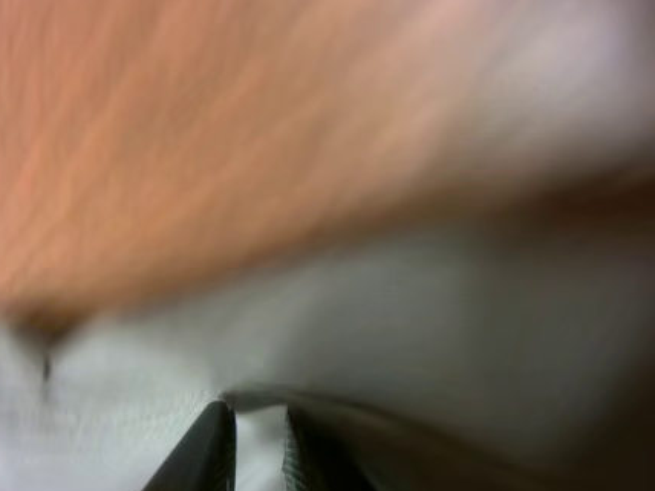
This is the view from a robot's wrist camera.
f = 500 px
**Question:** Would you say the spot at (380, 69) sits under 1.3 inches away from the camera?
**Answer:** No

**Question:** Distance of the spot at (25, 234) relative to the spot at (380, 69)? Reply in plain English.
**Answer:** From the spot at (380, 69) to the spot at (25, 234) it is 4.6 inches.

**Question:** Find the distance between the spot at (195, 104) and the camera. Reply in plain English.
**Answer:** Along the camera's viewing axis, the spot at (195, 104) is 3.2 inches out.

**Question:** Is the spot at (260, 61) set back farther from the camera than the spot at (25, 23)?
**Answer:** No

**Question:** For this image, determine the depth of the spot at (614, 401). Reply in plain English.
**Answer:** The image puts the spot at (614, 401) at a depth of 2.5 inches.

